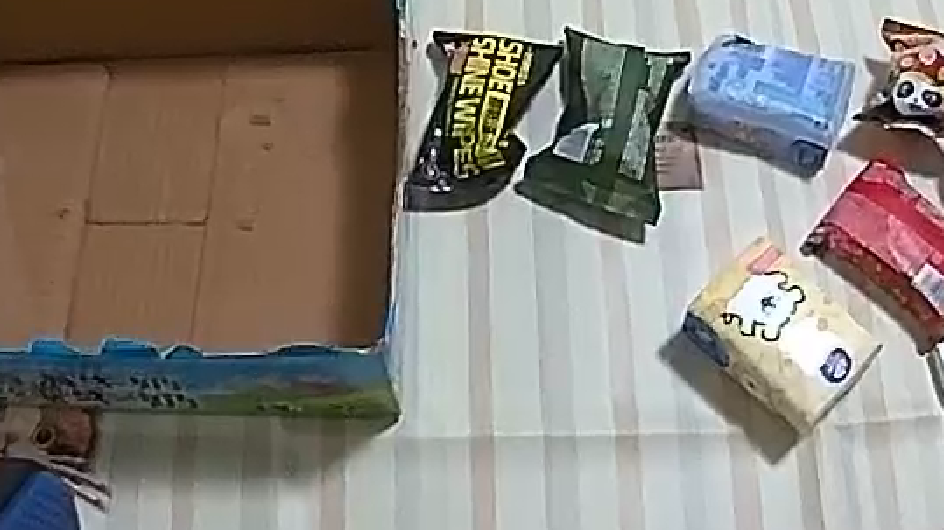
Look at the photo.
To centre the blue tissue pack seen at <767, 98> in the next shot, should the wrist yaw left or right?
Options: right | left
Answer: right
Suppose the photo fades out column by column, beginning on the right. Is the blue tissue pack seen at <767, 98> gone before the middle of the picture?
Options: yes | no
Answer: yes
Suppose a fan blew on the yellow tissue pack seen at <780, 343> from the side that faces the centre of the picture. Which way would it get pushed, left or right?
Options: right | left
Answer: right
A horizontal scan of the image sees the yellow tissue pack seen at <780, 343> before the black wipes pack seen at <473, 119>. At which edge, right or left, does the scan finish?
Options: left | right
Answer: left
